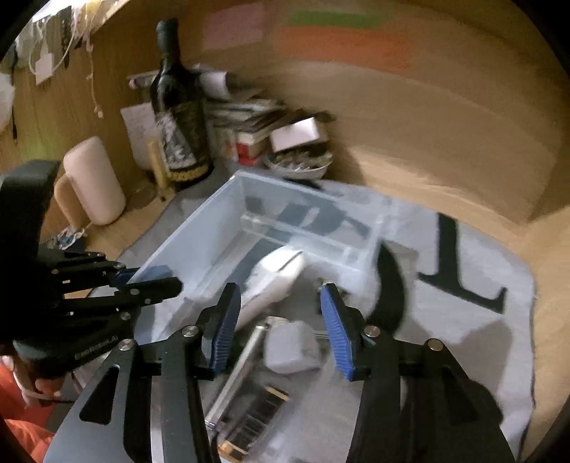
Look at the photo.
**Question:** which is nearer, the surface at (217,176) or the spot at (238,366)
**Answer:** The spot at (238,366)

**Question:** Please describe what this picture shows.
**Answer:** The picture shows black gripper fingers over a white open-topped bin of assorted items on a grey and black surface, with a bottle, a bowl and other clutter in front of a wooden panel, and another black robotic gripper at the left.

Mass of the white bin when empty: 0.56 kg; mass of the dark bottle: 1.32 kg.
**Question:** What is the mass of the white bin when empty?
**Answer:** The mass of the white bin when empty is 0.56 kg.

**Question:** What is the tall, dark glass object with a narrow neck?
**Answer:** It is a bottle, which appears to be a wine bottle.

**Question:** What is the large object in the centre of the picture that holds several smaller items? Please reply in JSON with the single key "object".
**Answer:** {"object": "white open-topped bin"}

